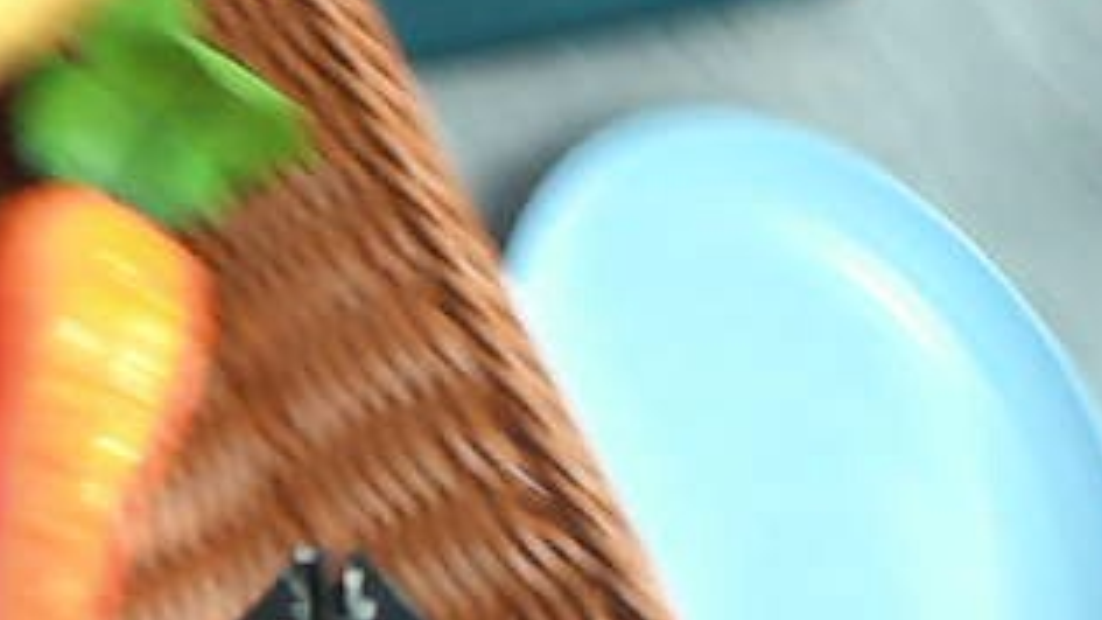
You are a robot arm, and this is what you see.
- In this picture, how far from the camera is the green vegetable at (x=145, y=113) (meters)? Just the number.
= 0.288
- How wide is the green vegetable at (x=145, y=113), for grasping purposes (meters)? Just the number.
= 0.043
